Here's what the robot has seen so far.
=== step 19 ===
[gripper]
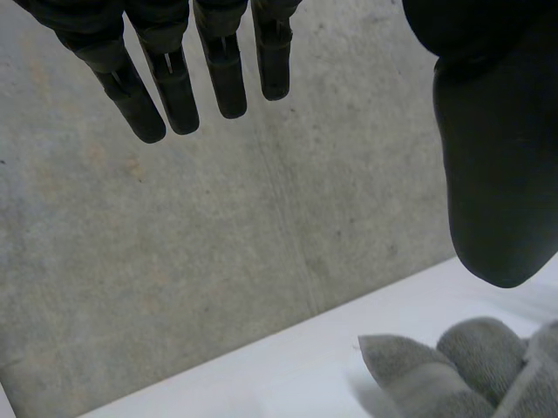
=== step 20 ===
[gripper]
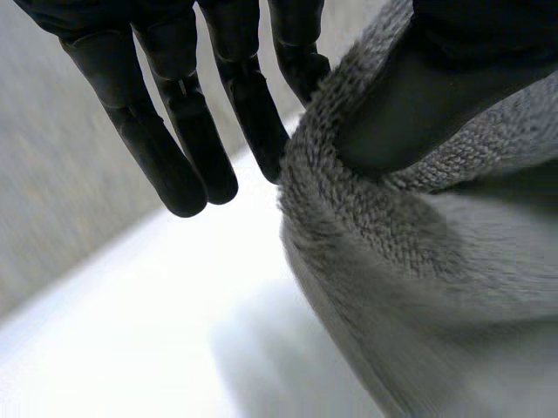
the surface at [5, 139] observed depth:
53.6 cm.
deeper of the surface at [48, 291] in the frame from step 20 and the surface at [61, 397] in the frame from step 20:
The surface at [48, 291] in the frame from step 20.
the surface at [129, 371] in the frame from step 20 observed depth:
29.7 cm.
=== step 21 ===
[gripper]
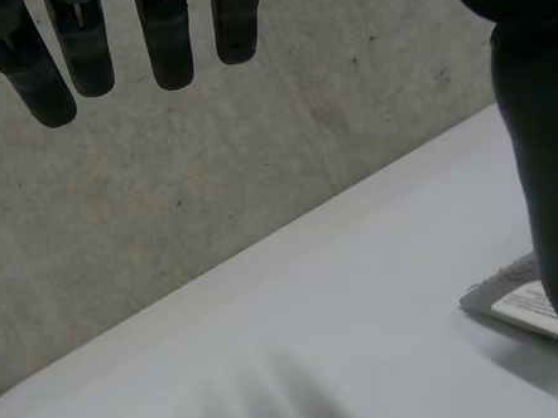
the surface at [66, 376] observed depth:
53.8 cm.
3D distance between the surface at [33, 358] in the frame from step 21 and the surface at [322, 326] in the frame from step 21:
45.3 cm.
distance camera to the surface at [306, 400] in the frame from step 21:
28.0 cm.
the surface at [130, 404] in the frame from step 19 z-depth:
59.8 cm.
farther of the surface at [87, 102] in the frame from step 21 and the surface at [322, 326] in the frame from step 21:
The surface at [87, 102] in the frame from step 21.
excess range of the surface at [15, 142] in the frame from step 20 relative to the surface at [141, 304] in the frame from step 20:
15.9 cm.
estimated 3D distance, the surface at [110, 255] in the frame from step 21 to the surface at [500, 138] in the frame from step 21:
49.4 cm.
